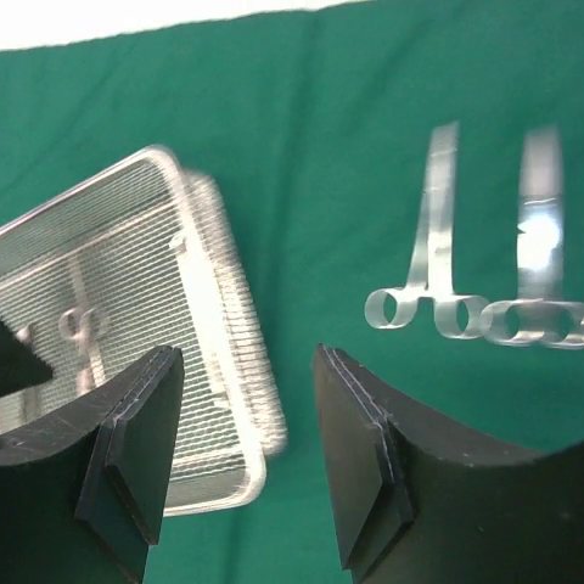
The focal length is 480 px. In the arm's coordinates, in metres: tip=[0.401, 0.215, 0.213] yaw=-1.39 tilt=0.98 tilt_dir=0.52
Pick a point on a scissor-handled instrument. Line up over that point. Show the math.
Scissor-handled instrument: at (430, 279)
Spot straight below the gripper: (374, 327)
Error right in the image ~ 0.037 m
Error up in the image ~ 0.033 m
Image right, in the arm's axes = (cos(yaw), sin(yaw)) = (cos(-1.39), sin(-1.39)) = (0.180, -0.984)
Image up, in the arm's axes = (-sin(yaw), cos(yaw)) = (0.984, 0.180)
Move = error right * image right + error up * image up = 0.037 * (0.180, -0.984) + 0.033 * (0.984, 0.180) = (0.039, -0.030) m
Target = tip + move = (0.401, 0.215) + (0.039, -0.030) = (0.440, 0.185) m
Distance to move = sqrt(0.039**2 + (-0.030)**2) = 0.049 m
Lined up already (within 0.02 m)? 0.049 >= 0.02, so no
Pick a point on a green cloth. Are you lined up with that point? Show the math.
Green cloth: at (312, 112)
Spot straight below the gripper: (374, 327)
Error right in the image ~ -0.045 m
Error up in the image ~ 0.161 m
Image right, in the arm's axes = (cos(yaw), sin(yaw)) = (cos(-1.39), sin(-1.39)) = (0.180, -0.984)
Image up, in the arm's axes = (-sin(yaw), cos(yaw)) = (0.984, 0.180)
Move = error right * image right + error up * image up = -0.045 * (0.180, -0.984) + 0.161 * (0.984, 0.180) = (0.150, 0.073) m
Target = tip + move = (0.401, 0.215) + (0.150, 0.073) = (0.551, 0.288) m
Distance to move = sqrt(0.150**2 + 0.073**2) = 0.167 m
Lined up (within 0.02 m)? 0.167 >= 0.02, so no
